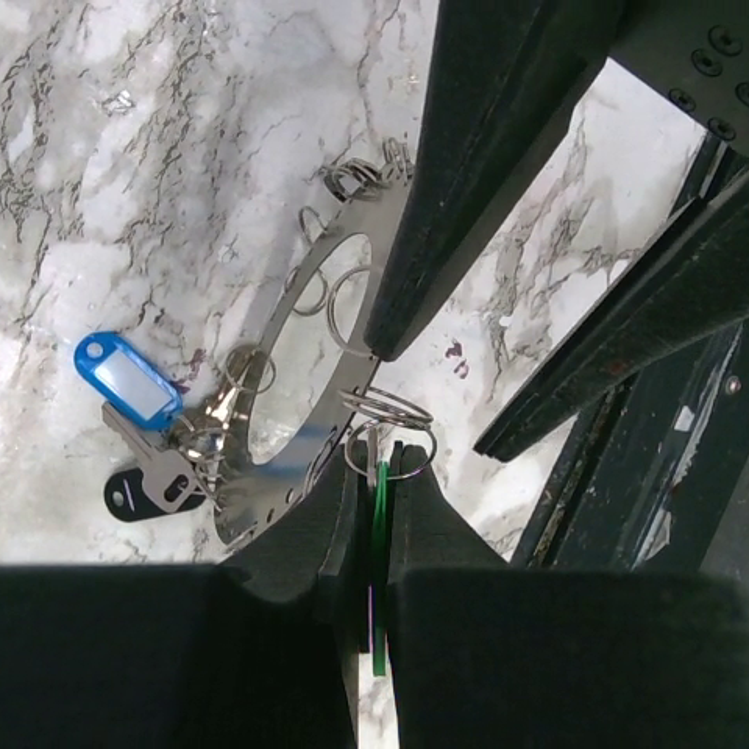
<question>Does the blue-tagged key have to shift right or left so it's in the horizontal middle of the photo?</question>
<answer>right</answer>
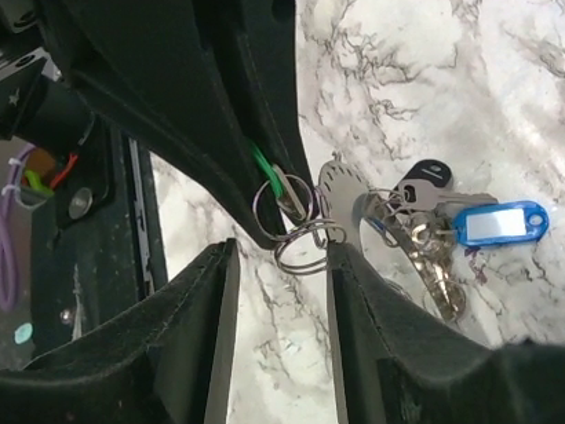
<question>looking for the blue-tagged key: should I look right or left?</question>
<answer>right</answer>
